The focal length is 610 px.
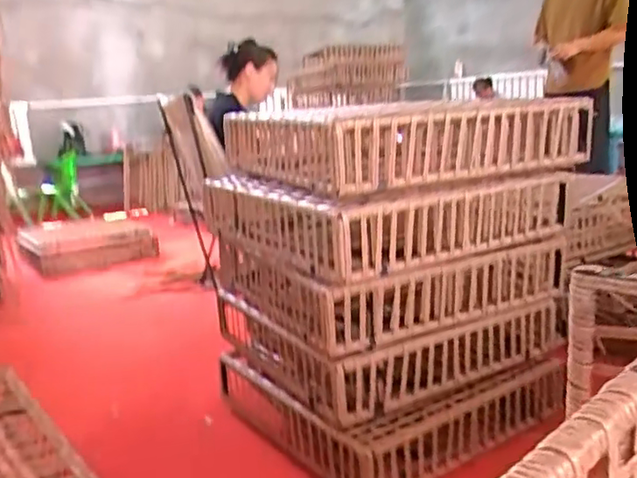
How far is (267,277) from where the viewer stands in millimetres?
1504

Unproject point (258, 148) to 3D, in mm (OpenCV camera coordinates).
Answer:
(-152, -229, 1541)

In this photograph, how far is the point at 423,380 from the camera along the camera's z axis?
1286mm

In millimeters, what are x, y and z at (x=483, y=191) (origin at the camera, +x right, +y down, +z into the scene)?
(331, -96, 1220)

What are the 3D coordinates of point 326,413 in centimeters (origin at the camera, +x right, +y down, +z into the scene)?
(1.6, 34.5, 120.4)

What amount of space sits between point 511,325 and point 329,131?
656mm

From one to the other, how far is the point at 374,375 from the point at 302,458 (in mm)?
287

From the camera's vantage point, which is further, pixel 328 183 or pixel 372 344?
pixel 372 344

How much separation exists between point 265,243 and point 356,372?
1.180ft

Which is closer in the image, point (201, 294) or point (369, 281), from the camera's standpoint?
point (369, 281)

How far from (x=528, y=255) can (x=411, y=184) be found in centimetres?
40.0

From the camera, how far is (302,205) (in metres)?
1.16

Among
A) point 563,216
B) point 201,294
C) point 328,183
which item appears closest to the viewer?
point 328,183

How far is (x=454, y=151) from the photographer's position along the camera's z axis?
117.2 cm

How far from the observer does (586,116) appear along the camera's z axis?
1302mm

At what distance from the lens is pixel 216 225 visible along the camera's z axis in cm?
162.4

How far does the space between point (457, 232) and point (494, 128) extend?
21.5 centimetres

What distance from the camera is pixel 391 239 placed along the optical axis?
1.12 metres

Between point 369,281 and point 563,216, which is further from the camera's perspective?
point 563,216

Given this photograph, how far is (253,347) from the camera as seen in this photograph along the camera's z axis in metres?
1.61

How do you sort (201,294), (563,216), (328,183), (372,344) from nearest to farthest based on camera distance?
(328,183) → (372,344) → (563,216) → (201,294)

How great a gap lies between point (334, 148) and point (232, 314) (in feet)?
2.34

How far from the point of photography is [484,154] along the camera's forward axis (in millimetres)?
1194
